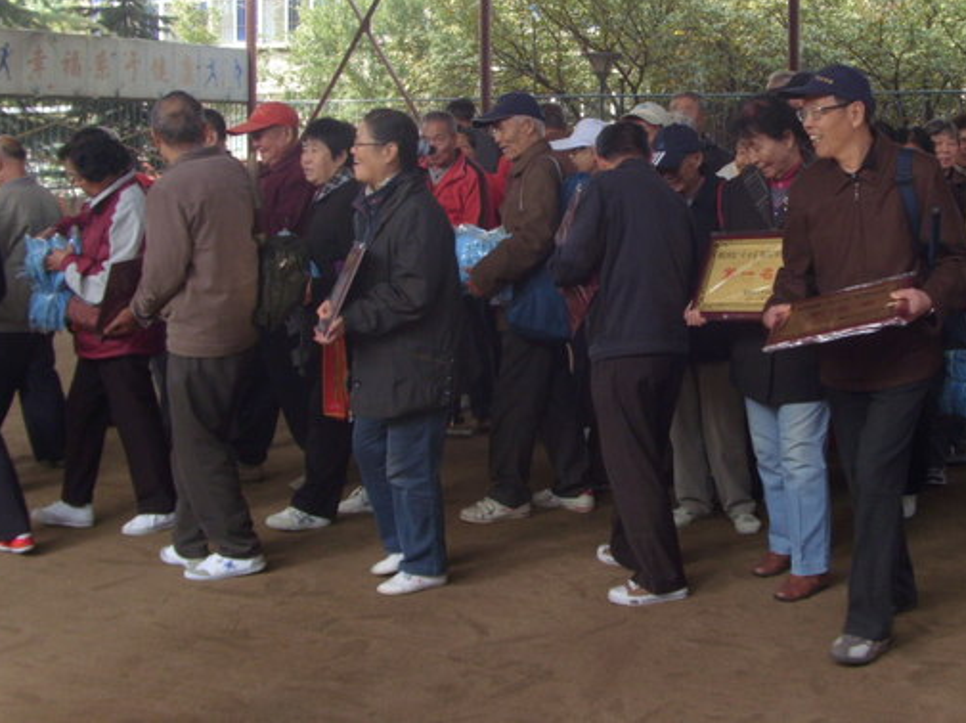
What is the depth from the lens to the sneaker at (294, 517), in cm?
528.2
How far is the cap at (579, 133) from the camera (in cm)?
545.0
